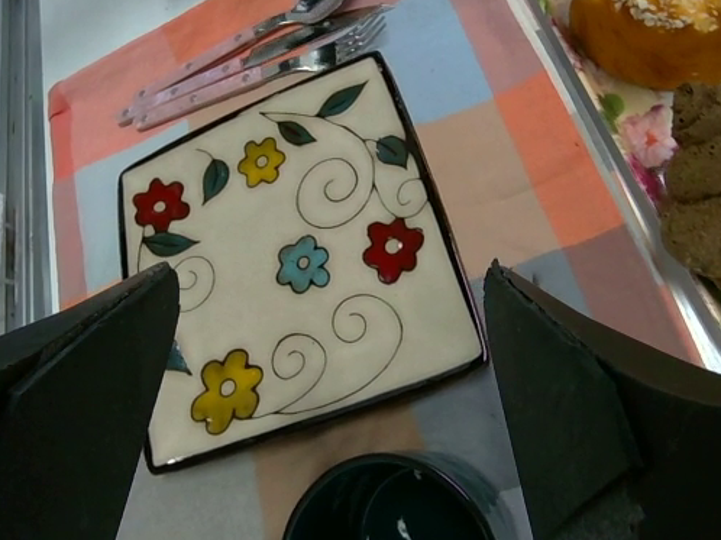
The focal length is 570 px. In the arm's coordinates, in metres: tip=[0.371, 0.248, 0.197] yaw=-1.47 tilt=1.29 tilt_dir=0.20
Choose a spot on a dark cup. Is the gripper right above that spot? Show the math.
Dark cup: at (391, 519)
Where the gripper would land: (443, 360)
Error right in the picture: about -0.032 m
Error up in the picture: about -0.074 m
Picture right, in the arm's axes = (cos(yaw), sin(yaw)) = (cos(-1.47), sin(-1.47)) = (0.101, -0.995)
Picture up, in the arm's axes = (-sin(yaw), cos(yaw)) = (0.995, 0.101)
Move = error right * picture right + error up * picture up = -0.032 * (0.101, -0.995) + (-0.074) * (0.995, 0.101) = (-0.077, 0.024) m
New position = tip + move = (0.371, 0.248) + (-0.077, 0.024) = (0.294, 0.272) m
Distance to move = sqrt((-0.077)^2 + 0.024^2) = 0.081 m
Lined up (within 0.02 m)? 0.081 >= 0.02, so no
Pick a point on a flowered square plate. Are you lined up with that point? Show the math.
Flowered square plate: at (311, 265)
Where the gripper would land: (443, 360)
Error right in the picture: about -0.078 m
Error up in the picture: about 0.061 m
Picture right, in the arm's axes = (cos(yaw), sin(yaw)) = (cos(-1.47), sin(-1.47)) = (0.101, -0.995)
Picture up, in the arm's axes = (-sin(yaw), cos(yaw)) = (0.995, 0.101)
Move = error right * picture right + error up * picture up = -0.078 * (0.101, -0.995) + 0.061 * (0.995, 0.101) = (0.053, 0.084) m
New position = tip + move = (0.371, 0.248) + (0.053, 0.084) = (0.424, 0.332) m
Distance to move = sqrt(0.053^2 + 0.084^2) = 0.099 m
Lined up (within 0.02 m)? 0.099 >= 0.02, so no
